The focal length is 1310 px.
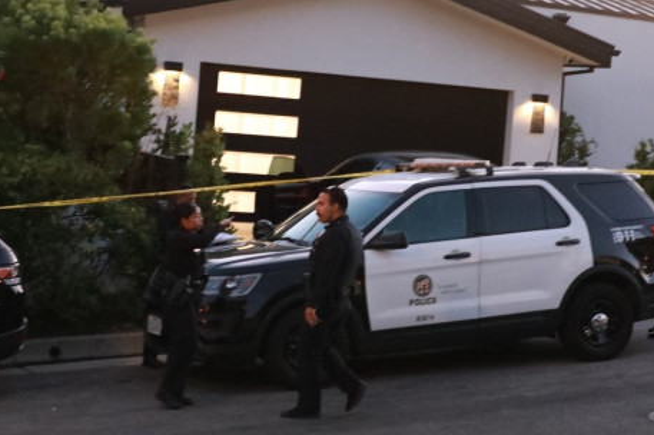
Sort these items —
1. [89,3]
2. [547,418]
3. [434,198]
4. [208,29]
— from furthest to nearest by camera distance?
[208,29] → [89,3] → [434,198] → [547,418]

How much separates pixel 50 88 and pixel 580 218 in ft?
17.8

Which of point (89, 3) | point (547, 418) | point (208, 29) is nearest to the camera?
point (547, 418)

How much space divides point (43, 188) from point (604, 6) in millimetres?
17757

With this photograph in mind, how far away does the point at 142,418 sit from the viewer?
9.63m

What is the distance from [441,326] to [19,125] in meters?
4.96

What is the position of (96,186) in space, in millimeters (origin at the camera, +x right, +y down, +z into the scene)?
(-2240, -300, 12805)

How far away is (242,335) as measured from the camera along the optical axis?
10.4m

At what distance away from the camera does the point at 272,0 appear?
18.7 metres

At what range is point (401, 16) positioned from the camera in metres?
19.6

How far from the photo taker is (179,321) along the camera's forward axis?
9910 mm

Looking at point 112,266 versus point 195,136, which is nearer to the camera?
point 112,266

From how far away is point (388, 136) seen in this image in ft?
66.5

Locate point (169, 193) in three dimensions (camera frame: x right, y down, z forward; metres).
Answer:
(-1.52, -0.23, 12.66)

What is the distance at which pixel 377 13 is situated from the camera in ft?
63.9

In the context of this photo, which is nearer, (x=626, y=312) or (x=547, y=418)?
(x=547, y=418)

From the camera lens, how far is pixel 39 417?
381 inches

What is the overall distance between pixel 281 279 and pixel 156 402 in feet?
4.50

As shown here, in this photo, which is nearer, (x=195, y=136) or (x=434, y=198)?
(x=434, y=198)

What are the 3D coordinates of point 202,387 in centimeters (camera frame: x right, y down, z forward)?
(-103, 140, 1086)

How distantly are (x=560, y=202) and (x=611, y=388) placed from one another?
1.91 metres

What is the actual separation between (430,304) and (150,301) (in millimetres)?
2312

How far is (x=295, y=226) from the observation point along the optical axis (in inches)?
464
